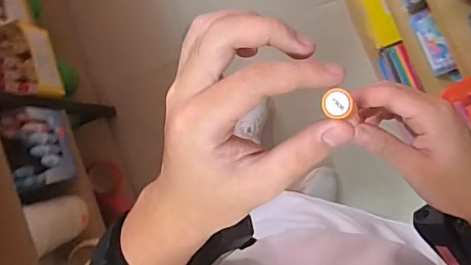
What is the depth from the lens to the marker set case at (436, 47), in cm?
100.1
